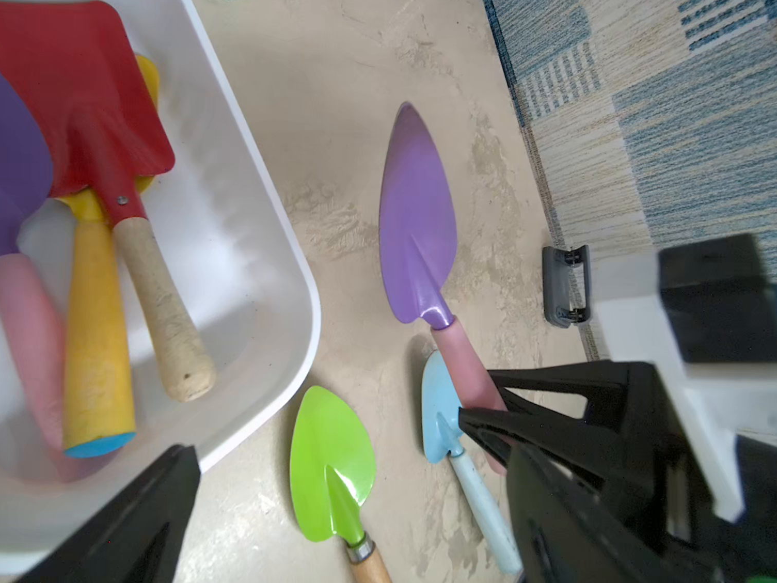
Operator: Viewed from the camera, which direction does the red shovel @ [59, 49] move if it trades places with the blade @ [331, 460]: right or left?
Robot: right
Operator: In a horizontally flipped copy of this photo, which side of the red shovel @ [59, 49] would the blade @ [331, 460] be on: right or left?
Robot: left
